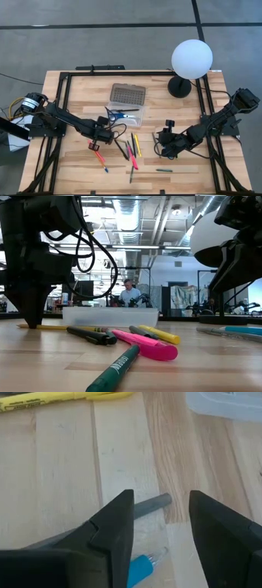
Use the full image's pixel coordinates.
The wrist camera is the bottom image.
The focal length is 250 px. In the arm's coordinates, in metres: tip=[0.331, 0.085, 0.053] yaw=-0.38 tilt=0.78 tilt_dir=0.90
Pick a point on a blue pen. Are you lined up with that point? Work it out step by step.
Blue pen: pixel (141, 567)
Going straight down, the gripper lands at: (126, 521)
Error right in the picture ≈ 0.010 m
Error up in the picture ≈ -0.030 m
Picture right, in the arm's axes = (cos(yaw), sin(yaw)) = (cos(-0.38), sin(-0.38)) = (0.929, -0.371)
Picture up, in the arm's axes = (-sin(yaw), cos(yaw)) = (0.371, 0.929)
Move = error right * picture right + error up * picture up = 0.010 * (0.929, -0.371) + (-0.030) * (0.371, 0.929) = (-0.002, -0.032) m
New position = tip + move = (0.331, 0.085) + (-0.002, -0.032) = (0.329, 0.053) m
Distance to move = sqrt((-0.002)^2 + (-0.032)^2) = 0.032 m
Lined up (within 0.02 m)? 0.032 >= 0.02, so no
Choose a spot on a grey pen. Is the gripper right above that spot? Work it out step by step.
Grey pen: pixel (153, 505)
Going straight down, the gripper lands at: (126, 521)
Error right in the picture ≈ 0.019 m
Error up in the picture ≈ 0.011 m
Picture right, in the arm's axes = (cos(yaw), sin(yaw)) = (cos(-0.38), sin(-0.38)) = (0.929, -0.371)
Picture up, in the arm's axes = (-sin(yaw), cos(yaw)) = (0.371, 0.929)
Move = error right * picture right + error up * picture up = 0.019 * (0.929, -0.371) + 0.011 * (0.371, 0.929) = (0.022, 0.003) m
New position = tip + move = (0.331, 0.085) + (0.022, 0.003) = (0.353, 0.088) m
Distance to move = sqrt(0.022^2 + 0.003^2) = 0.022 m
Lined up (within 0.02 m)? 0.022 >= 0.02, so no
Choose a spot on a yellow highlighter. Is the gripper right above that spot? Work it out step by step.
Yellow highlighter: pixel (50, 397)
Going straight down, the gripper lands at: (126, 521)
Error right in the picture ≈ -0.062 m
Error up in the picture ≈ 0.087 m
Picture right, in the arm's axes = (cos(yaw), sin(yaw)) = (cos(-0.38), sin(-0.38)) = (0.929, -0.371)
Picture up, in the arm's axes = (-sin(yaw), cos(yaw)) = (0.371, 0.929)
Move = error right * picture right + error up * picture up = -0.062 * (0.929, -0.371) + 0.087 * (0.371, 0.929) = (-0.025, 0.104) m
New position = tip + move = (0.331, 0.085) + (-0.025, 0.104) = (0.306, 0.189) m
Distance to move = sqrt((-0.025)^2 + 0.104^2) = 0.107 m
Lined up (within 0.02 m)? 0.107 >= 0.02, so no
